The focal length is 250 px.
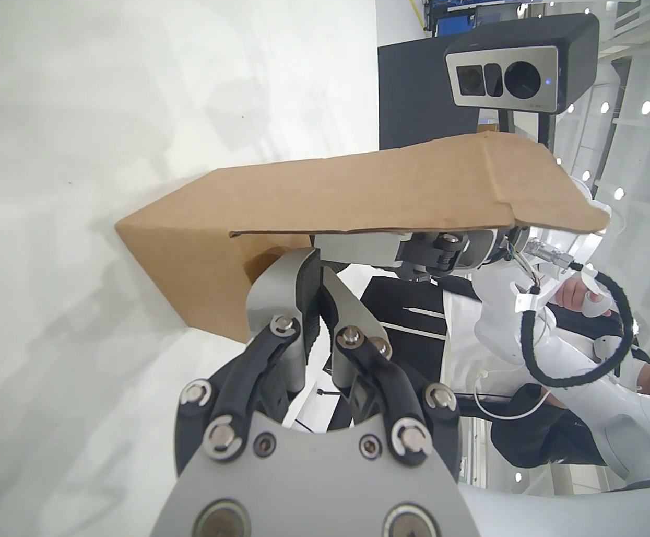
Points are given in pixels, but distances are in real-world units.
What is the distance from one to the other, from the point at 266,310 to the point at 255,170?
9.8 cm

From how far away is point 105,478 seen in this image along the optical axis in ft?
0.41

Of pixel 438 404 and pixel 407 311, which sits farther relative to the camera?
pixel 407 311

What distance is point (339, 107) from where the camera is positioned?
0.34m

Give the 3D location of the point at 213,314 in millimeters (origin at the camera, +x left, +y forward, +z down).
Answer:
(65, 142, 27)

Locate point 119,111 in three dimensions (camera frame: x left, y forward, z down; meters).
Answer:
(0.105, 0.118, -0.081)

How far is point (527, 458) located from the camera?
590 mm

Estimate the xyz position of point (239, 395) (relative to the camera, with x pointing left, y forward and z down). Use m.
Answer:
(0.023, 0.067, 0.035)

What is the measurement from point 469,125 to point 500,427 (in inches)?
38.02

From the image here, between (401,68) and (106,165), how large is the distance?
3.545 ft

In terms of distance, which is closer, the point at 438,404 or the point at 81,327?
the point at 438,404

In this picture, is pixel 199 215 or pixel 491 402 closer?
pixel 199 215

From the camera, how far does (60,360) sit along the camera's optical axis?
0.351ft

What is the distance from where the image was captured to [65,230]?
0.10 metres

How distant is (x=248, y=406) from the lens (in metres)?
0.07

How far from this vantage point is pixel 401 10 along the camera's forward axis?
120.92 inches

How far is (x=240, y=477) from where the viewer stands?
5.2 centimetres

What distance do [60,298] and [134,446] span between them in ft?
0.34

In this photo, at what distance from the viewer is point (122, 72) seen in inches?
4.57

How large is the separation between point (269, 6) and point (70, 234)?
9.33 inches

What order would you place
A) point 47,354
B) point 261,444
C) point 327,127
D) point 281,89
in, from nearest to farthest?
1. point 261,444
2. point 47,354
3. point 281,89
4. point 327,127

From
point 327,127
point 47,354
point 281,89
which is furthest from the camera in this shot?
point 327,127

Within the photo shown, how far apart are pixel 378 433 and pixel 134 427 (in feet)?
0.54
